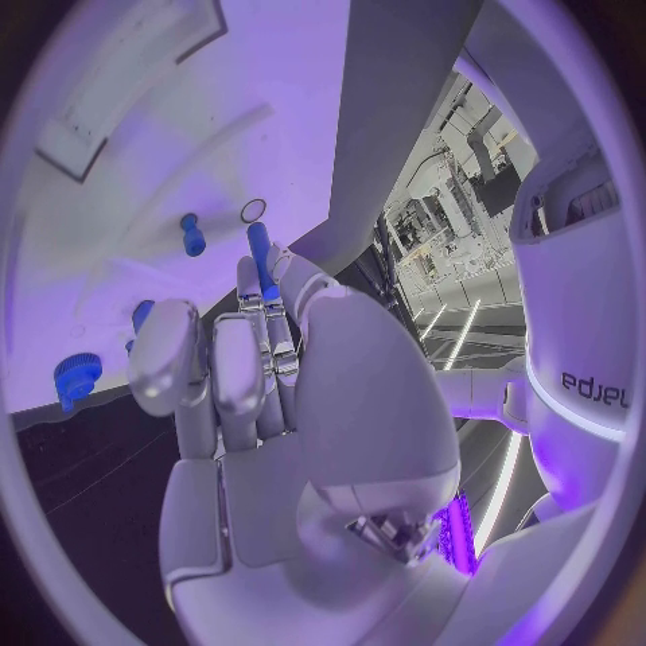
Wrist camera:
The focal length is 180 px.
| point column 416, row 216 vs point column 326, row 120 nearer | Point column 326, row 120 |
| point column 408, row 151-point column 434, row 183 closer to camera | Point column 408, row 151 |
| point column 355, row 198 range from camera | 0.234 meters |
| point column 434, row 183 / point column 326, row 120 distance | 2.761 meters |
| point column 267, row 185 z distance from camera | 0.121 meters |
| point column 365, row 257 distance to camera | 0.689 meters |
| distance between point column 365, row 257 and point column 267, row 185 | 0.625 meters |
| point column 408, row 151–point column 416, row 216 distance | 3.292 meters |
